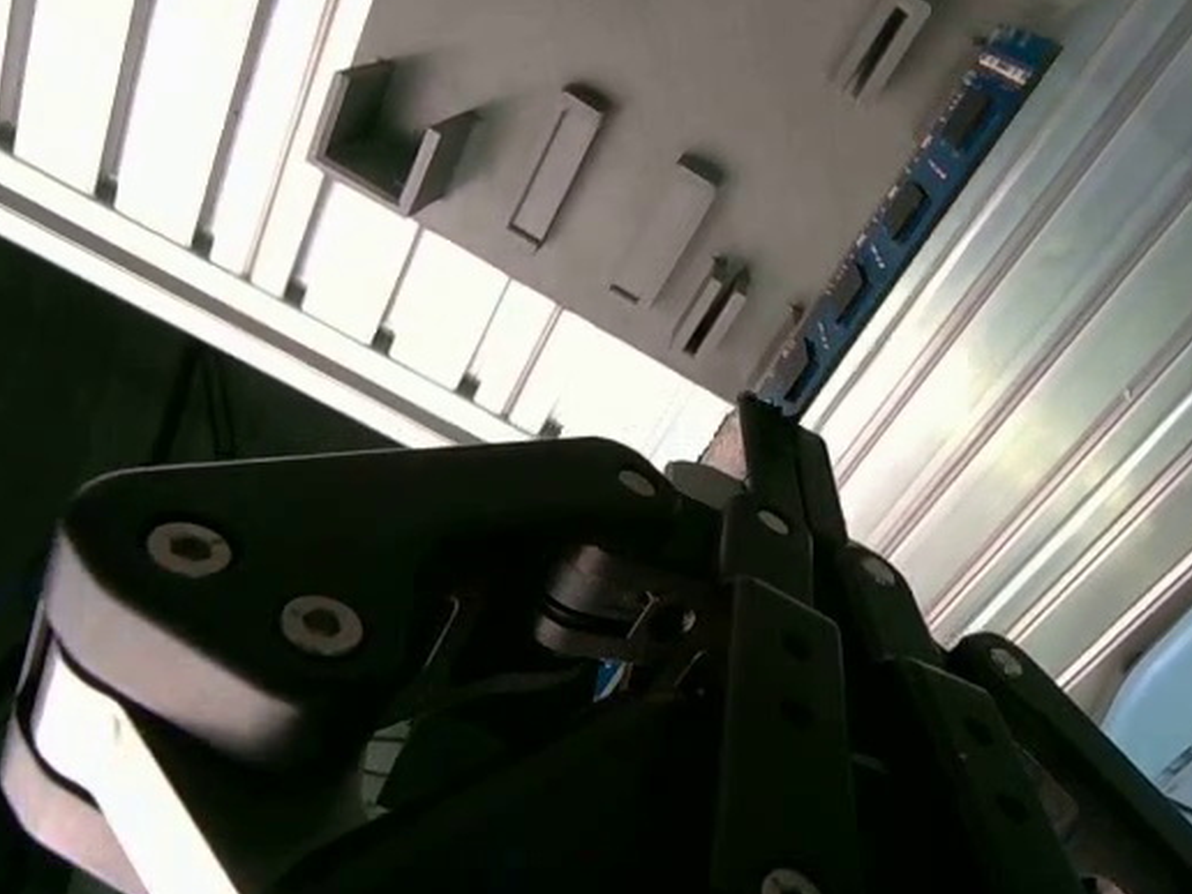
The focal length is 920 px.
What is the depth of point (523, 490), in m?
0.100
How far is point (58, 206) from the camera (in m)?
0.368
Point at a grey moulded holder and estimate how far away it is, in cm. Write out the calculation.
Pixel: (398, 167)
Edge pixels: (327, 102), (456, 169)
Span in pixels = sqrt((456 - 327)^2 + (169 - 102)^2) = 145 px
Physical span ≈ 4.7 cm
Depth = focal length * physical span / span in pixels = 920 * 4.7 / 145 = 29.8 cm
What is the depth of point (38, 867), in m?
1.808
